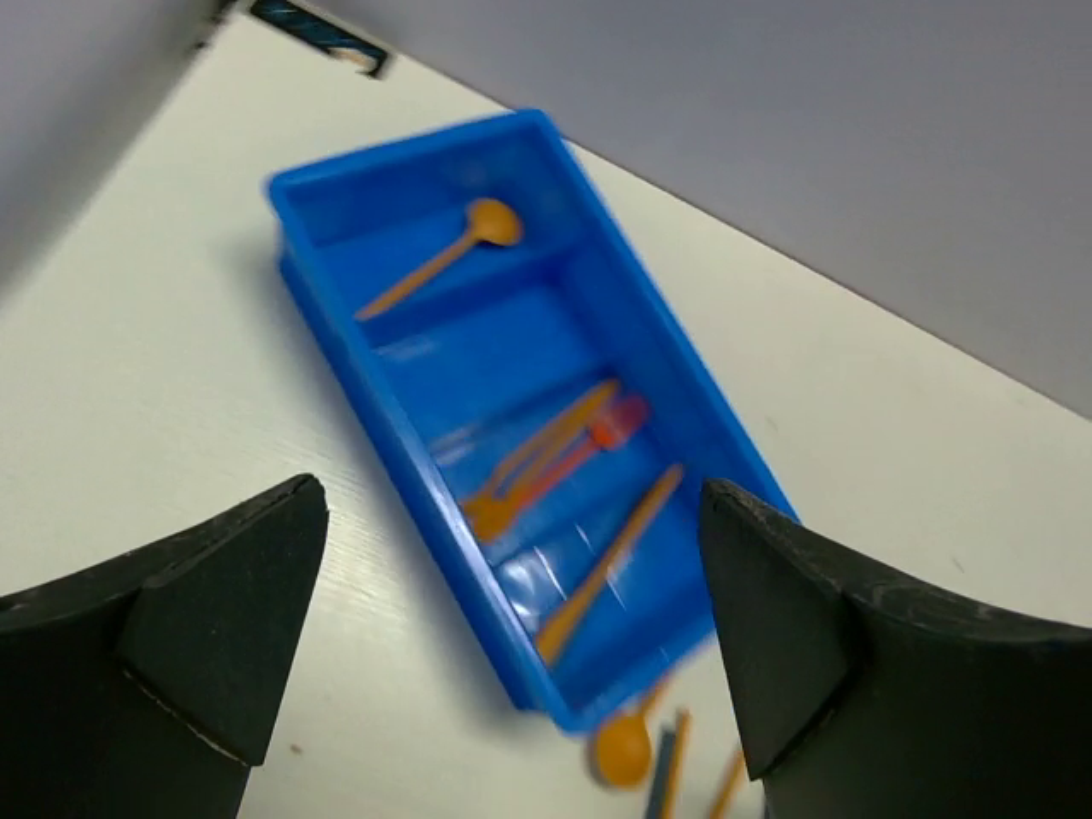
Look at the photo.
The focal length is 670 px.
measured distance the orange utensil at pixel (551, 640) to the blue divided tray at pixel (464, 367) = 18.9 cm
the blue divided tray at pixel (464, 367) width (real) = 20.3 cm
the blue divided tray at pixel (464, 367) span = 34.2 cm
